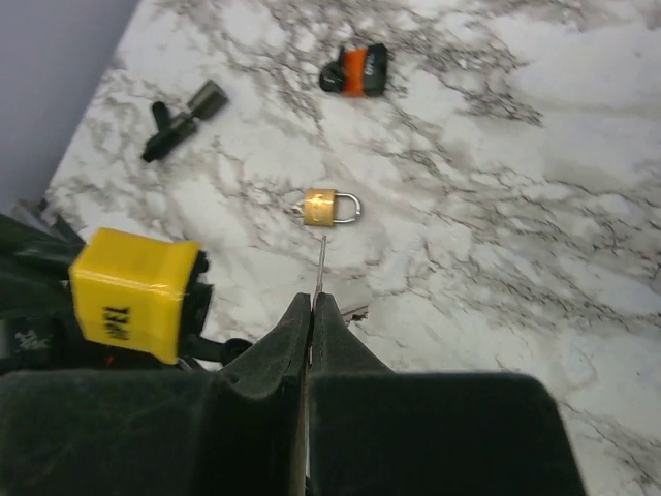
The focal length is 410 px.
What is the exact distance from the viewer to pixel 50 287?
130mm

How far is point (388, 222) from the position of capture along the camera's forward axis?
1.230 ft

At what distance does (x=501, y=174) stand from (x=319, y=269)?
0.185m

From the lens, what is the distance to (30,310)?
0.136 meters

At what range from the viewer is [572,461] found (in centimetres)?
3.1

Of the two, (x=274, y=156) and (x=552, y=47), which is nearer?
(x=552, y=47)

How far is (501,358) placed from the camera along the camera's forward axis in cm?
32.4

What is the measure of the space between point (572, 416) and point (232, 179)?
389 mm

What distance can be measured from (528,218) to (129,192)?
0.471 meters

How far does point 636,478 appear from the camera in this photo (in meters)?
0.280

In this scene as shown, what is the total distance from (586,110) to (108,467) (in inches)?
15.01

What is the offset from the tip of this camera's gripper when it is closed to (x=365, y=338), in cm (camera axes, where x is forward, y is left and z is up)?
(22.4, -3.5, -6.1)

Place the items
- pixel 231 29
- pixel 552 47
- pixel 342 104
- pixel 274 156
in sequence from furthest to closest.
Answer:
pixel 231 29
pixel 274 156
pixel 342 104
pixel 552 47

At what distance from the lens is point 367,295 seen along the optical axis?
0.376 metres

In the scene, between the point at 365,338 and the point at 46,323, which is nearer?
the point at 365,338

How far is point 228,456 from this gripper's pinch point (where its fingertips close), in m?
0.106

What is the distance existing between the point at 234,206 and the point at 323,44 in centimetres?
19.6

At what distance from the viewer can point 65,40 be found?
559mm

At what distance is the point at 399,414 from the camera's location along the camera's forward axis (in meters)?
0.032

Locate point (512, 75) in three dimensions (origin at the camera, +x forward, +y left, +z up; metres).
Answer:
(0.343, -0.153, 0.149)

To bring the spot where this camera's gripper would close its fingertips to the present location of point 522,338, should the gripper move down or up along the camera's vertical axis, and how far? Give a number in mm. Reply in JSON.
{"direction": "down", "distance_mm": 50}

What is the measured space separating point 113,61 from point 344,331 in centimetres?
63.6

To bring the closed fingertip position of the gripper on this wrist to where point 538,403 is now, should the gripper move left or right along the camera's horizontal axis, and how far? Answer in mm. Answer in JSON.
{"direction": "right", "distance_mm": 23}

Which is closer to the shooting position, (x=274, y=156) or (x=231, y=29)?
(x=274, y=156)

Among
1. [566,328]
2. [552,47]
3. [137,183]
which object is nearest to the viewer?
[566,328]

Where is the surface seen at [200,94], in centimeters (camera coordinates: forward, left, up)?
(45.6, 15.0, 17.6)

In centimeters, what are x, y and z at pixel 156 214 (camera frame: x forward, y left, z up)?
(50.1, 21.9, 4.4)
